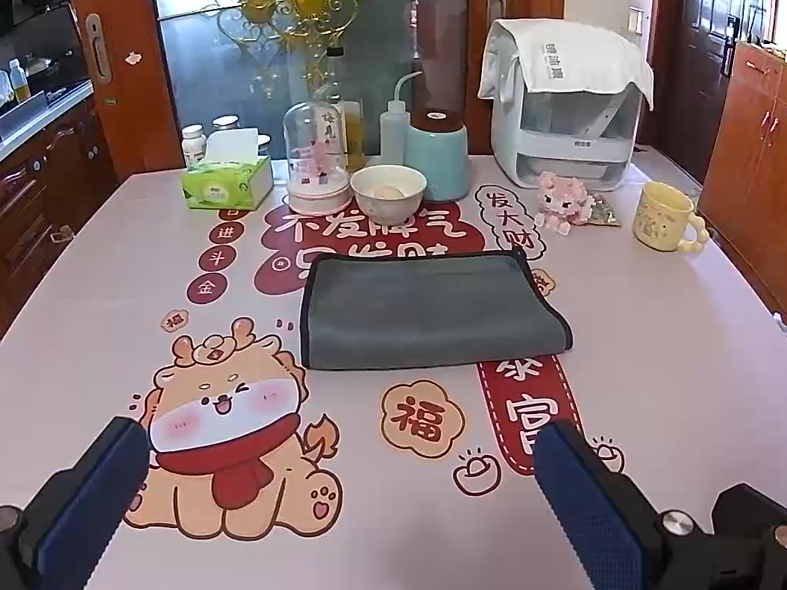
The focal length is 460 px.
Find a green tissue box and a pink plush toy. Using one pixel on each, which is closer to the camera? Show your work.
Green tissue box: at (208, 185), depth: about 73.1 cm
Pink plush toy: at (568, 205), depth: about 62.7 cm
Compare the depths: 62.7 < 73.1
Closer: pink plush toy
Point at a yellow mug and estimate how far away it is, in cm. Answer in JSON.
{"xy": [664, 209], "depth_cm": 55.6}
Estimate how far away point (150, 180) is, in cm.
88.5
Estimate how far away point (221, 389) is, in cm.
46.8
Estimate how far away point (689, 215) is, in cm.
54.9
